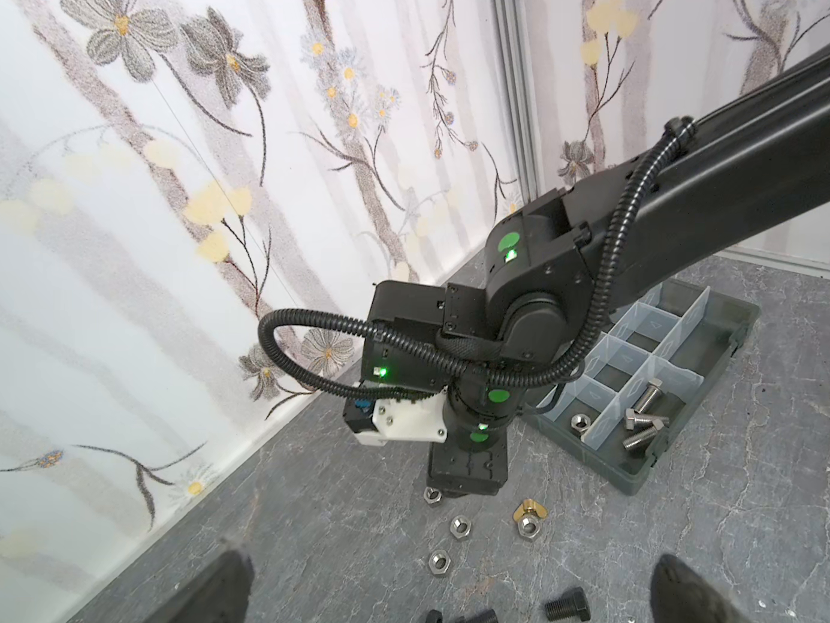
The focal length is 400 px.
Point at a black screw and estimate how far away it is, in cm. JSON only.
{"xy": [570, 606], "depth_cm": 38.4}
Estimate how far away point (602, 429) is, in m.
0.478
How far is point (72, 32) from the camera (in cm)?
40.2
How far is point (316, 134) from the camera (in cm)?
59.4
